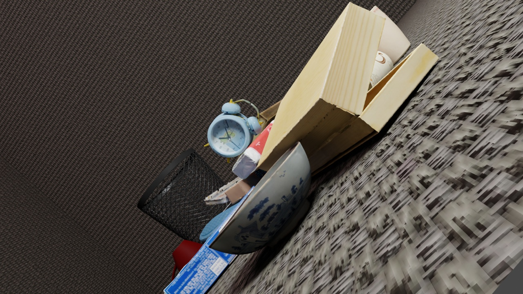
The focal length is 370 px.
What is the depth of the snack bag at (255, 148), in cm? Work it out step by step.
Endpoints: (274, 121), (232, 171)
Physical span ≈ 12.7 cm
Span in the image = √((274 − 232)² + (171 − 121)²) = 65 px
Distance = focal length × physical span / span in the image = 370 × 12.7 / 65 = 72.3 cm
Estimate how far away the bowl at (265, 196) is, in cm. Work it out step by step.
Endpoints: (301, 144), (217, 251)
Physical span ≈ 14.9 cm
Span in the image = √((301 − 217)² + (251 − 144)²) = 136 px
Distance = focal length × physical span / span in the image = 370 × 14.9 / 136 = 40.5 cm
